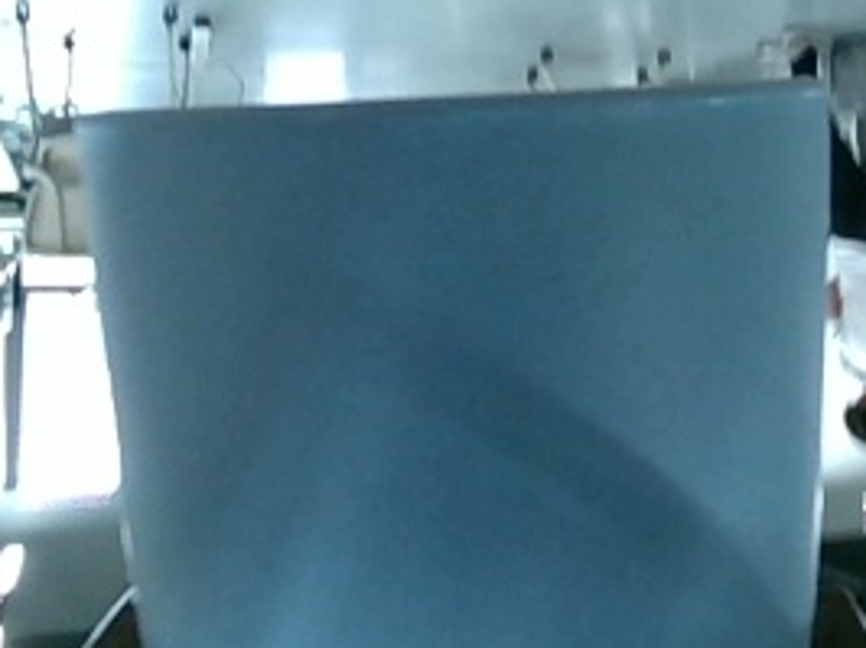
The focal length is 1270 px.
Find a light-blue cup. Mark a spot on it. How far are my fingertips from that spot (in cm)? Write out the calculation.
Where the fingertips would meet: pixel (494, 628), depth ≈ 16.4 cm
Light-blue cup: pixel (467, 464), depth ≈ 10.5 cm
Forward = object depth - fingertip depth = 10.5 - 16.4 = -5.9 cm
Right of the fingertips ≈ 0.2 cm
Down from the fingertips ≈ -3.6 cm
Straight-line distance = √(forward² + right² + down²) = √((-5.9)² + 0.2² + (-3.6)²) = 6.9 cm
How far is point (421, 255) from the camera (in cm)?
10.1
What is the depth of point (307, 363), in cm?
10.4
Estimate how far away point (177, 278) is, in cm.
10.6
